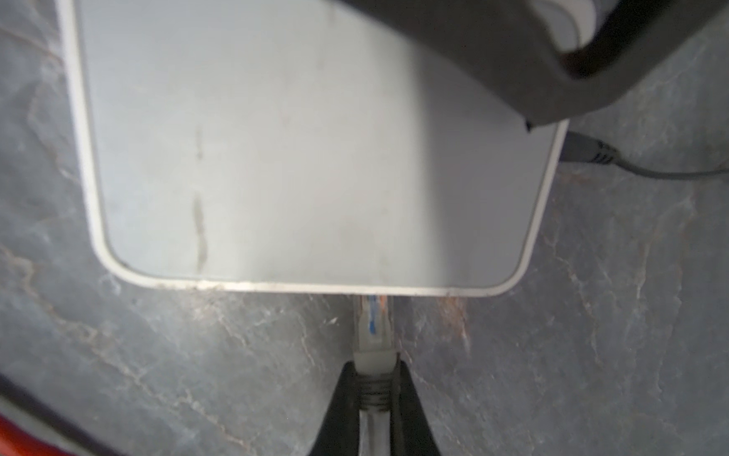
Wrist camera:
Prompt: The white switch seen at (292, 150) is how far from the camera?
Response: roughly 0.060 m

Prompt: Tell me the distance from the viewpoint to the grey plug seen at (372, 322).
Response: roughly 0.083 m

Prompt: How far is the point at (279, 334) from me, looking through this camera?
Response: roughly 0.098 m

